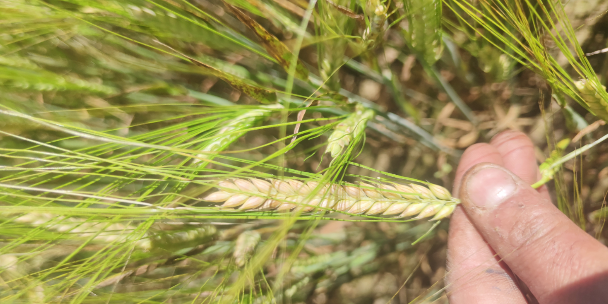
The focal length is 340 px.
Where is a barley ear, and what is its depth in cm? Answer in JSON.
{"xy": [348, 130], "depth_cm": 13.2}
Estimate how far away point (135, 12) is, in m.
0.123
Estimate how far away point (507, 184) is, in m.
0.135
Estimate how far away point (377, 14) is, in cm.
11.5
